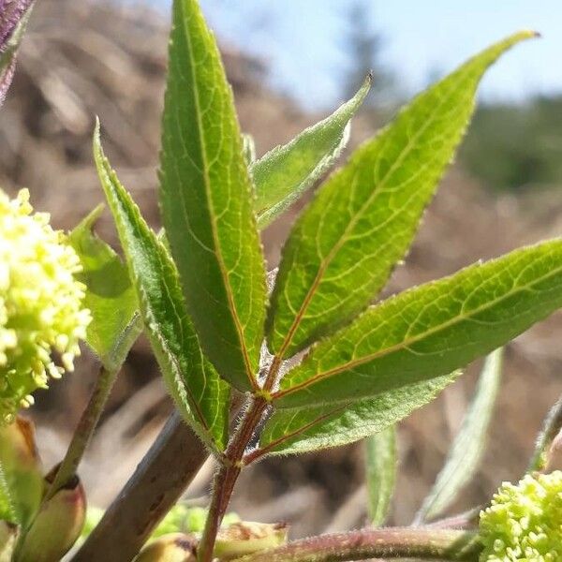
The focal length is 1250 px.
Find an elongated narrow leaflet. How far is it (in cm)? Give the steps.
Position in the image: (370, 212)
Edges: (272, 352), (522, 32)
Span in the image = sqrt((522 - 272)^2 + (352 - 32)^2) = 406 px
Physical span: about 4.5 cm
Distance from the camera = focal length * physical span / span in the image = 1250 * 4.5 / 406 = 13.9 cm
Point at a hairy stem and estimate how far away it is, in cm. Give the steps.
Position in the image: (83, 431)
Edges: (46, 500), (110, 371)
Span in the image = sqrt((110 - 46)^2 + (500 - 371)^2) = 144 px
Physical span: about 2.1 cm
Distance from the camera = focal length * physical span / span in the image = 1250 * 2.1 / 144 = 18.2 cm
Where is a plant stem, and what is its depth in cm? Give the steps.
Position in the image: (146, 495)
Edges: (92, 560), (193, 433)
Span in the image = sqrt((193 - 92)^2 + (560 - 433)^2) = 162 px
Physical span: about 2.3 cm
Distance from the camera = focal length * physical span / span in the image = 1250 * 2.3 / 162 = 17.7 cm
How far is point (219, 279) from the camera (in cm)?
14.6
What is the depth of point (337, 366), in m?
0.151
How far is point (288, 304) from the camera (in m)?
0.147
